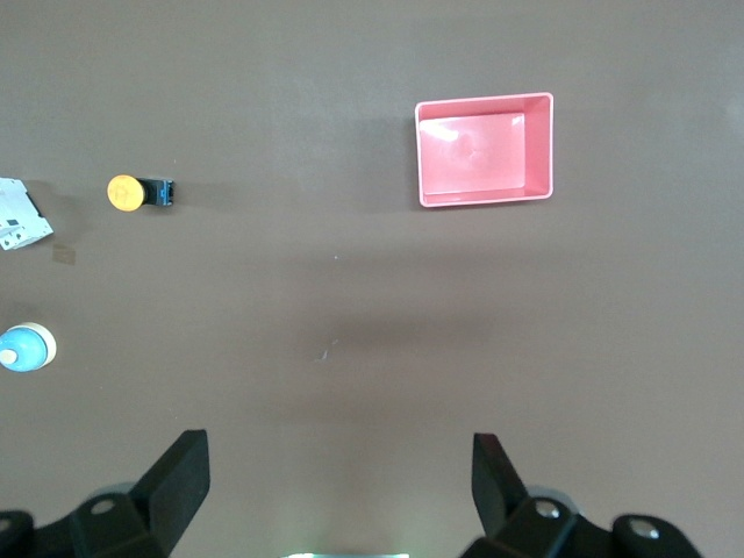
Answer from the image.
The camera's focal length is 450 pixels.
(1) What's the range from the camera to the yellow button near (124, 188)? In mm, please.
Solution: approximately 483 millimeters
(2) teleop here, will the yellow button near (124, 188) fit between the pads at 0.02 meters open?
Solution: no
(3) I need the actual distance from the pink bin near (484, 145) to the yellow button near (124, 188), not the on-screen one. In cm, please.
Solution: approximately 41.2 centimeters
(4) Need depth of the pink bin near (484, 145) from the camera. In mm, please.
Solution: approximately 542 millimeters
